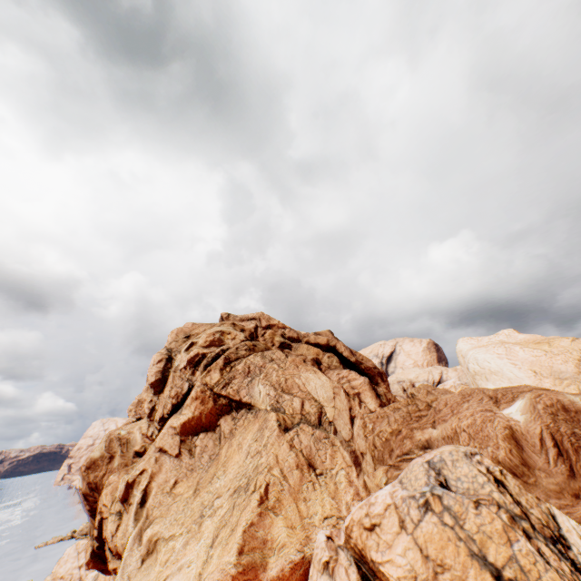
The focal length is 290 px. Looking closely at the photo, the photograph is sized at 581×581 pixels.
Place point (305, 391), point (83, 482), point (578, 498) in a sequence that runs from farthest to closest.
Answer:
point (83, 482), point (305, 391), point (578, 498)

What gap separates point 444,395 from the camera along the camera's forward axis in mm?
26234

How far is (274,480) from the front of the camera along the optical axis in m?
20.2

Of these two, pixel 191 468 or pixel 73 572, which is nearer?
pixel 191 468

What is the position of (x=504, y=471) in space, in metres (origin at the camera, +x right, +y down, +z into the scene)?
(12.76, 10.81, 17.34)

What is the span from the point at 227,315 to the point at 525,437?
102ft

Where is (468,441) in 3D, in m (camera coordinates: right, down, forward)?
(11.96, 10.13, 19.47)

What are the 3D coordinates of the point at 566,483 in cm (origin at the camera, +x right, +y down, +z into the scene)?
(1542, 1076, 1620)

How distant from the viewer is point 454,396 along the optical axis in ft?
79.5

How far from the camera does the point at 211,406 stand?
25.5 meters

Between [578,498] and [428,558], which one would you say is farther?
[578,498]

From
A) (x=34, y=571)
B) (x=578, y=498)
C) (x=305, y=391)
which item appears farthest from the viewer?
(x=34, y=571)

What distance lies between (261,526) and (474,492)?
1266cm

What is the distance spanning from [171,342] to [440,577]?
2800cm

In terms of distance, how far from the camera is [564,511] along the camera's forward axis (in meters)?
16.0

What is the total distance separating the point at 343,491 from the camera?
20.9m

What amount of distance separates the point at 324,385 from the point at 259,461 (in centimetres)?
1004

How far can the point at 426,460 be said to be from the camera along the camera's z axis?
59.7ft

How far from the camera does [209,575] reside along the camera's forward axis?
635 inches

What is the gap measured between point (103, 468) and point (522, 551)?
41175 mm

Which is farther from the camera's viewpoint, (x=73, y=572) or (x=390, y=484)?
(x=73, y=572)

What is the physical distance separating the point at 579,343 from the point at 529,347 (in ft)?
12.2

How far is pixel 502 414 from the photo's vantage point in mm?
19094
